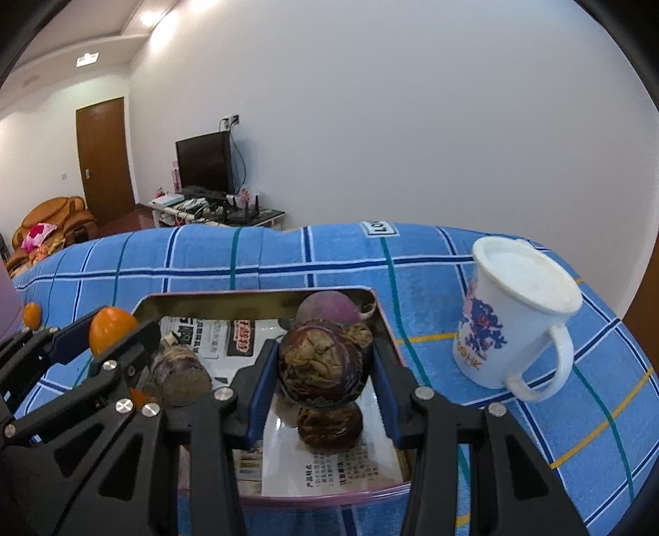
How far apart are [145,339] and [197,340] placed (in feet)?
0.303

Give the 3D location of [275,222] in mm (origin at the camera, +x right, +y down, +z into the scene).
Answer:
(-285, -367, 1496)

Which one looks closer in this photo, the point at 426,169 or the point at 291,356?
the point at 291,356

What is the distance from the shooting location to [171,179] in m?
2.295

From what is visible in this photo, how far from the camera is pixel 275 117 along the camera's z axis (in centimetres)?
123.5

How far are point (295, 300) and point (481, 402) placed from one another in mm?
173

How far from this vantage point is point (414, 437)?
0.062 m

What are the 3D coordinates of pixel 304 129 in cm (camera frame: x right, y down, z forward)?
(-9.6, -82.0, 118.1)

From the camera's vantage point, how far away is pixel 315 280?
232mm

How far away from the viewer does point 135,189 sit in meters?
3.196

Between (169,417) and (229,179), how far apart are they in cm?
171.2

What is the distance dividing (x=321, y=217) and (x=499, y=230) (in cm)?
93.5

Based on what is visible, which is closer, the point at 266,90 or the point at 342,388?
the point at 342,388

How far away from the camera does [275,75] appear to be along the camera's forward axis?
1.084m

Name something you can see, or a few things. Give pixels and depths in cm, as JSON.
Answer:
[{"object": "dark wrinkled fruit", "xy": [325, 363], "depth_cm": 9.6}, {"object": "tray", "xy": [264, 295], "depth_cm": 19.7}, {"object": "white mug", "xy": [515, 313], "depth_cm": 12.0}, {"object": "cloth", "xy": [288, 260], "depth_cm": 23.8}]

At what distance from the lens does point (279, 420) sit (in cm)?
14.7

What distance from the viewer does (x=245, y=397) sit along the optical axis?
0.075 meters
